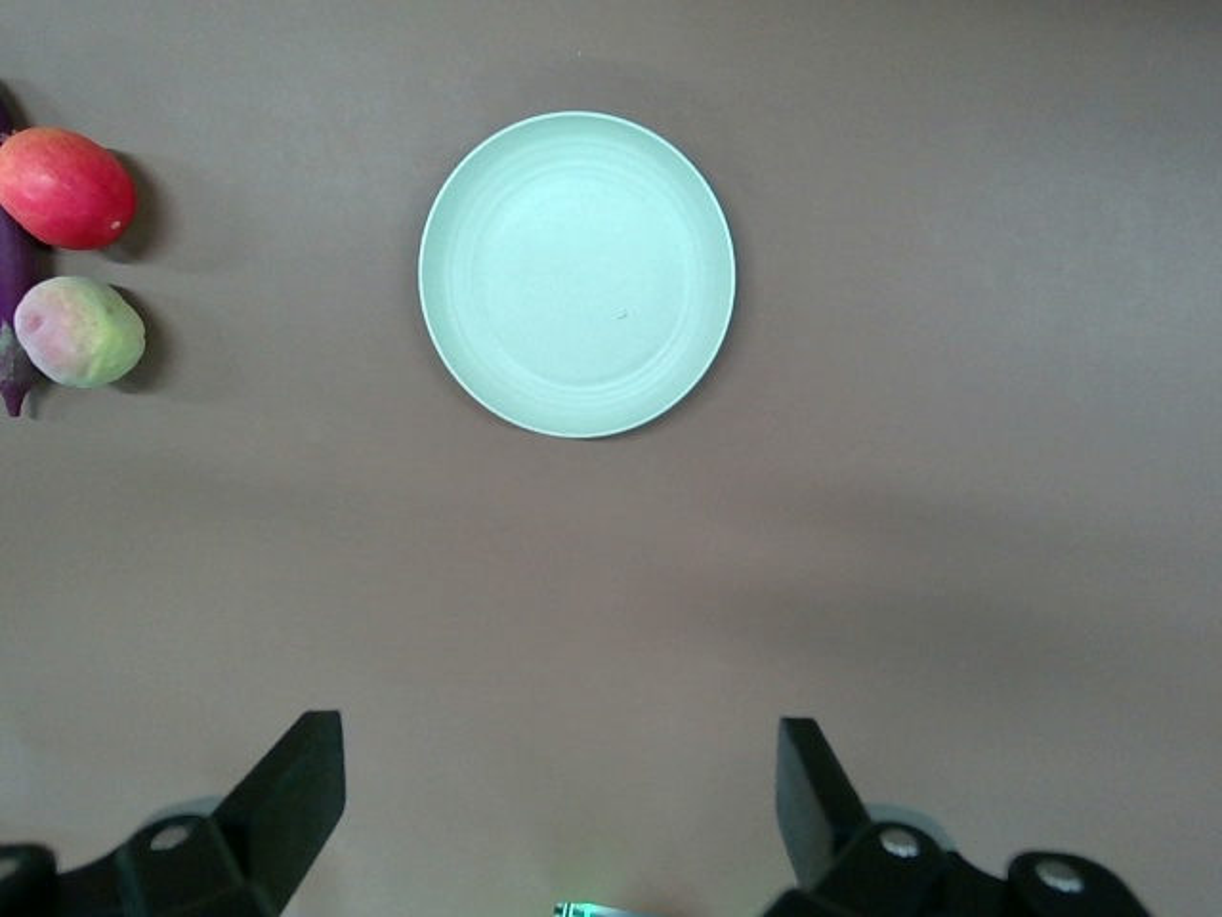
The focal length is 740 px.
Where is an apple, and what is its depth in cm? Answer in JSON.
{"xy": [65, 186], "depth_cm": 49.2}
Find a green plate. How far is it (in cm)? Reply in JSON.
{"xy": [579, 253], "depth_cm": 54.1}
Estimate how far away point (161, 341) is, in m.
0.579
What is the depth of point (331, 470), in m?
0.595
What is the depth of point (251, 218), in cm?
55.4
